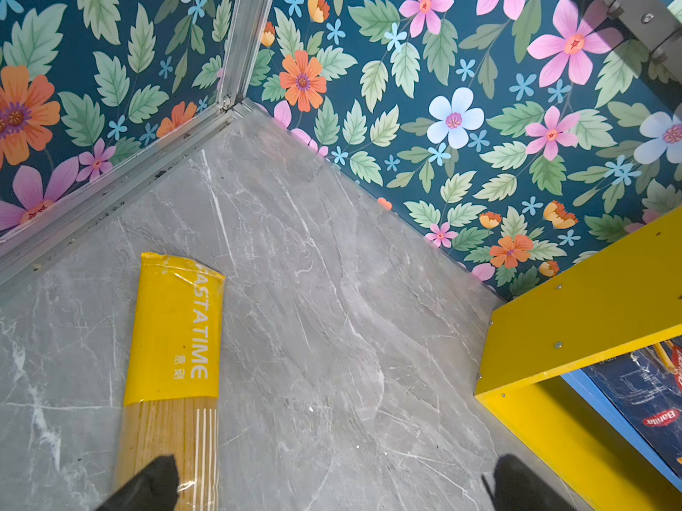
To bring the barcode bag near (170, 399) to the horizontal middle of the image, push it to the right.
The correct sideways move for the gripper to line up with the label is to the left.
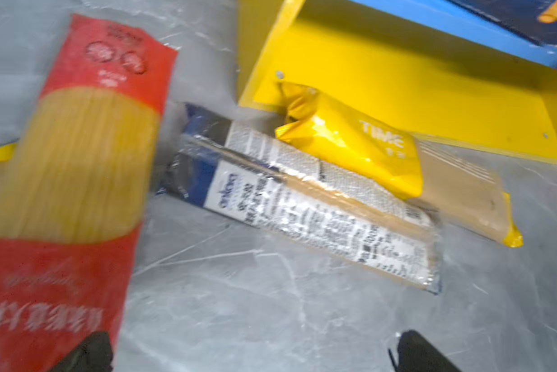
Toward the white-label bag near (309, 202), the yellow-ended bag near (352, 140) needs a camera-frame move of 4.3 cm left, 5.1 cm down and 2.2 cm back.
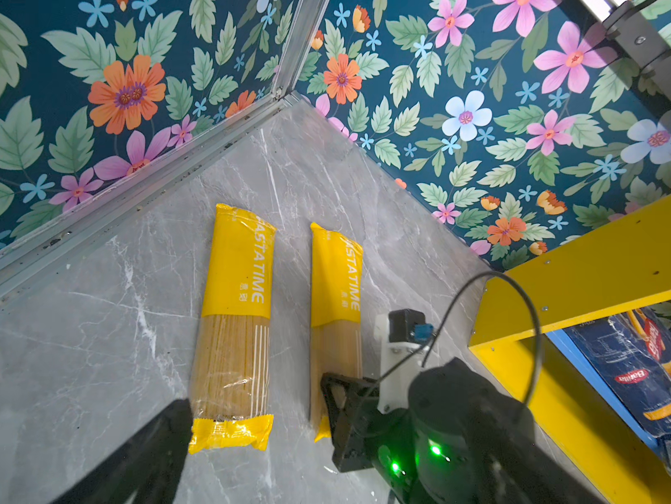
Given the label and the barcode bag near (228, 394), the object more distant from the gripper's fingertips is the label.
